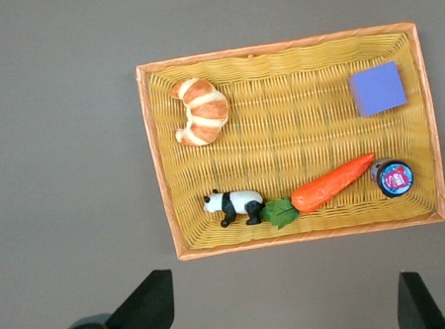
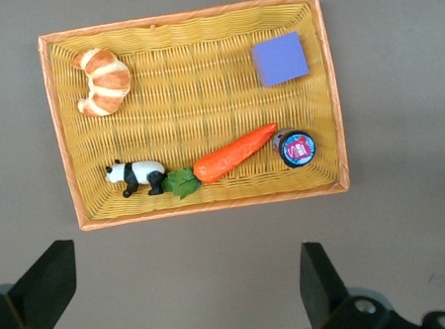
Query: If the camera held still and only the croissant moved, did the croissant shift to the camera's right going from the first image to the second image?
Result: no
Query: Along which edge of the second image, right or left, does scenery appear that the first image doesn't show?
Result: right
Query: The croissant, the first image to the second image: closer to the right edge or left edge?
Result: left edge
